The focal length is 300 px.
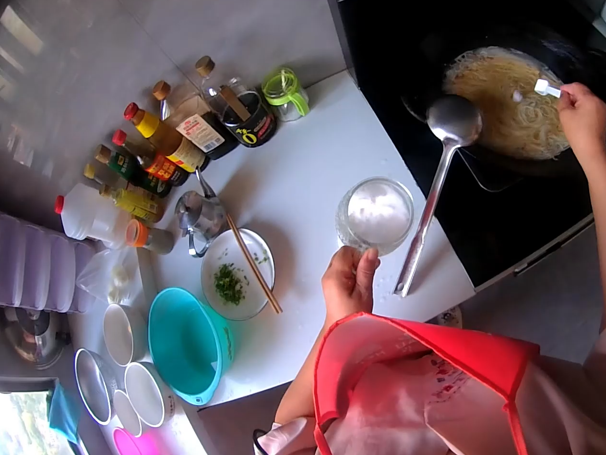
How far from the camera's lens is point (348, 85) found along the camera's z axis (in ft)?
2.132

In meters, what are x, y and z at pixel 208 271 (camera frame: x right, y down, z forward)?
(-0.212, 0.093, 0.624)

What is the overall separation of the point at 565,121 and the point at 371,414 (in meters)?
0.418

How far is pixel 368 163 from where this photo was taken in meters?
0.583

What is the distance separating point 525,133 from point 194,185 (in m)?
0.745

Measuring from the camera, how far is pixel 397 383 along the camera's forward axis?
0.285 m

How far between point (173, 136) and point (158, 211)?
22.5 centimetres

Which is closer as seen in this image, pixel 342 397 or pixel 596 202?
pixel 596 202

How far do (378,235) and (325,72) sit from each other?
47.6cm

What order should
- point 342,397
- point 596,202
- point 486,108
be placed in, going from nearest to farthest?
point 596,202 → point 342,397 → point 486,108

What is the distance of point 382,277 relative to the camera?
52.0 cm

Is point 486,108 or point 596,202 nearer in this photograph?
point 596,202

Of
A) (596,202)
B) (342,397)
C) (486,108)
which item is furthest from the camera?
(486,108)

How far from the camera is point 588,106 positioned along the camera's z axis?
20.2 cm

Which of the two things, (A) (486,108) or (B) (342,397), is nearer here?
(B) (342,397)

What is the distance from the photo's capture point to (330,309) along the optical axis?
0.341 meters

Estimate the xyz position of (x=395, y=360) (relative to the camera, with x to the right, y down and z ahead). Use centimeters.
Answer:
(12.8, 19.8, 38.9)

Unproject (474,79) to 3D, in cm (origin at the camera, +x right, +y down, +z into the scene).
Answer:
(30.9, -29.2, 44.3)

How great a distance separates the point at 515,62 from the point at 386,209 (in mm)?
445

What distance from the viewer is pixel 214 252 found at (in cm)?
63.5

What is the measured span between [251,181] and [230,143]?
12.0 cm

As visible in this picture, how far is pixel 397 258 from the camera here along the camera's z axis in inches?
20.13

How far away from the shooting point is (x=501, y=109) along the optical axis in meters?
0.414
